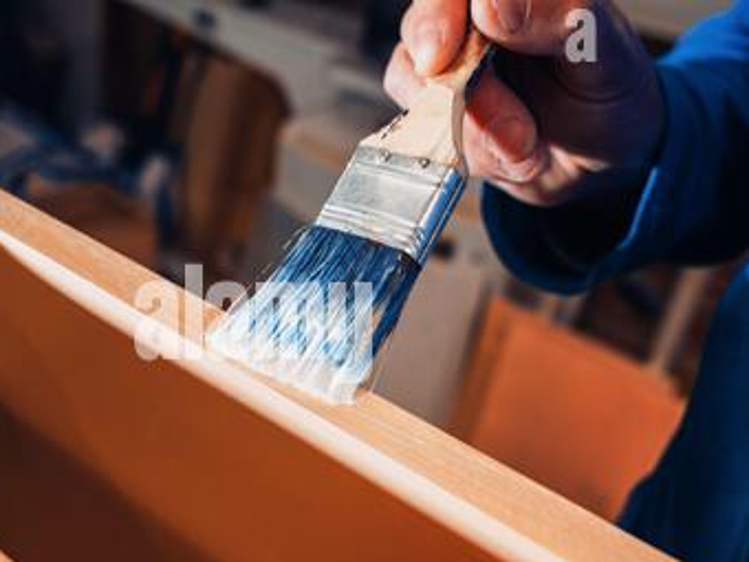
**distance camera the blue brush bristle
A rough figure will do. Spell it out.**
Forty-three centimetres

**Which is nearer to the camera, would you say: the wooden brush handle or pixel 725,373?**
The wooden brush handle

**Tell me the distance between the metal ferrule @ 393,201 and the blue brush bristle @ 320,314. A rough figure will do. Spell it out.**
Five centimetres

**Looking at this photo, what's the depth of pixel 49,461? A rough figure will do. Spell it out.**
Fifty centimetres

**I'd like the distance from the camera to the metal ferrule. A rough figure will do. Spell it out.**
Forty-five centimetres

